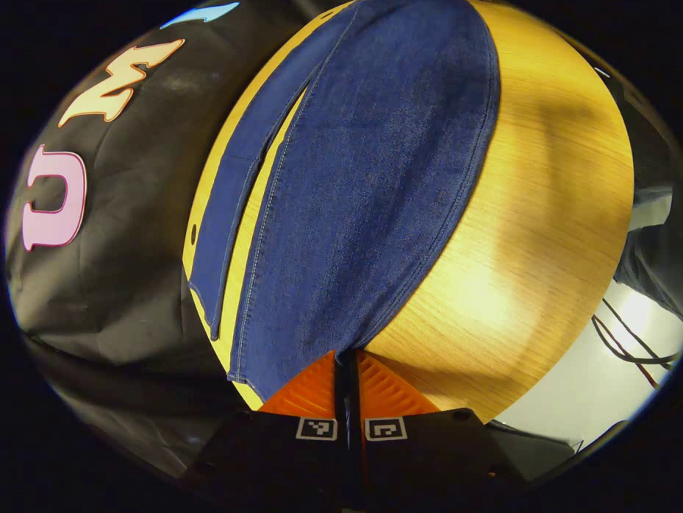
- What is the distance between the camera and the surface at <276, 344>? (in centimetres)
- The depth at the surface at <276, 344> is 19.5 centimetres.
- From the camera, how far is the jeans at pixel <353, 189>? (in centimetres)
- In camera coordinates, the jeans at pixel <353, 189> have a depth of 14.4 centimetres.
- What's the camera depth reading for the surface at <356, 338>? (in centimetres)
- The depth of the surface at <356, 338> is 13.5 centimetres.
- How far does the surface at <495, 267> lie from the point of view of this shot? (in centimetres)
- In camera coordinates, the surface at <495, 267> has a depth of 8.8 centimetres.
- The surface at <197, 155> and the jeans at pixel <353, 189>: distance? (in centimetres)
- The direct distance between the surface at <197, 155> and the jeans at pixel <353, 189> works out to 64.0 centimetres.
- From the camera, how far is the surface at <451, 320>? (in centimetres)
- The camera sees the surface at <451, 320> at a depth of 10.0 centimetres.
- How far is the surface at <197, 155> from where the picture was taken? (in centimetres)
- The depth of the surface at <197, 155> is 52.9 centimetres.
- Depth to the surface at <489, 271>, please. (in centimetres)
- The camera sees the surface at <489, 271> at a depth of 9.0 centimetres.
